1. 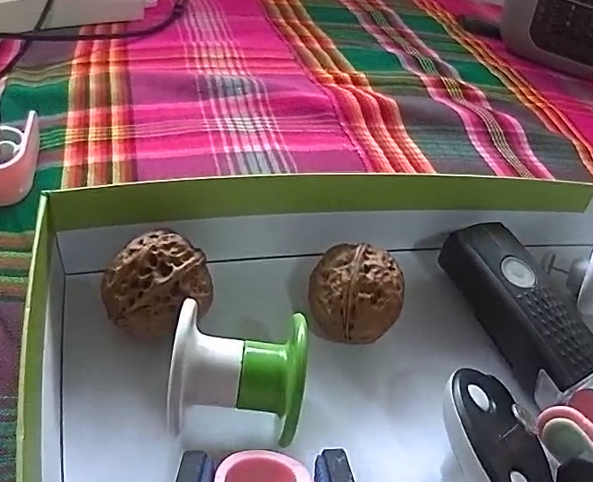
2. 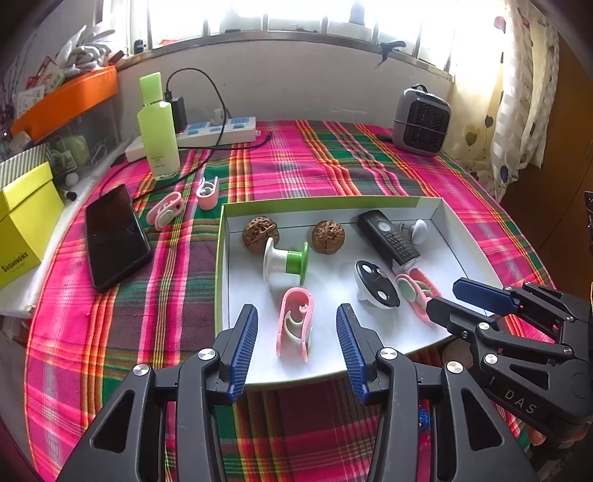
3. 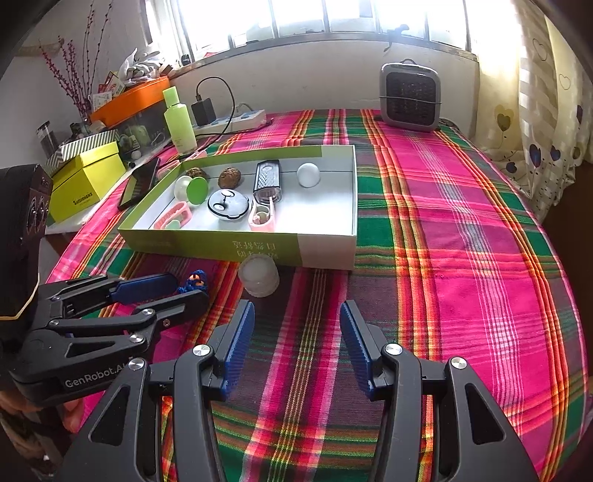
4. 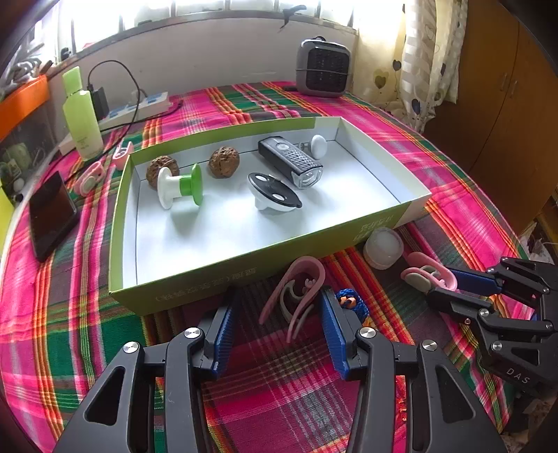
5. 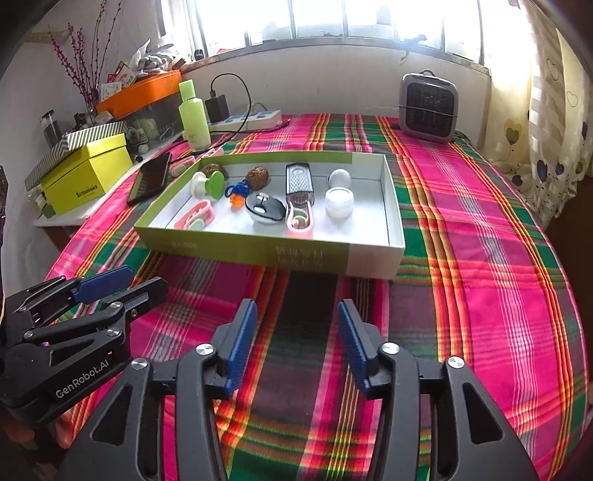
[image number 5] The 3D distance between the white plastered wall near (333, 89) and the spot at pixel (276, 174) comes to 44cm.
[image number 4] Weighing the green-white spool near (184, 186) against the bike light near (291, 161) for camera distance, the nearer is the green-white spool.
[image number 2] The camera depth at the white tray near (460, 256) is 20cm.
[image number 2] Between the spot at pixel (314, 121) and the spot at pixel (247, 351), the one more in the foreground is the spot at pixel (247, 351).
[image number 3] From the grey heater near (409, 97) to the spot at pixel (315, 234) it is 36cm.
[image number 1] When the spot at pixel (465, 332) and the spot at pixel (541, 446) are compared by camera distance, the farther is the spot at pixel (465, 332).
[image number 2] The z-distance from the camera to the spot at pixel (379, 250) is 19cm.
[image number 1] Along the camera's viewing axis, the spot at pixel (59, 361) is 14cm out.
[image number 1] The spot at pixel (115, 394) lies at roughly 14cm from the camera.
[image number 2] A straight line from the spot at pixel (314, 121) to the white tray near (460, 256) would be 40cm long.
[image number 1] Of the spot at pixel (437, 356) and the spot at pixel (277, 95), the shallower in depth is the spot at pixel (437, 356).
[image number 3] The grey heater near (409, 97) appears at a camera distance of 30cm.
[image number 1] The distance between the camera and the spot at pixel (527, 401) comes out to 16cm.
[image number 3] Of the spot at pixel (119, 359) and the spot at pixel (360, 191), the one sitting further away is the spot at pixel (360, 191).
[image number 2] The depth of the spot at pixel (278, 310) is 17cm.
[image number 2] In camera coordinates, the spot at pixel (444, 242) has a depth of 22cm.
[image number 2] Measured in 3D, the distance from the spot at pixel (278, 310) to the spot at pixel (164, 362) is 10cm.
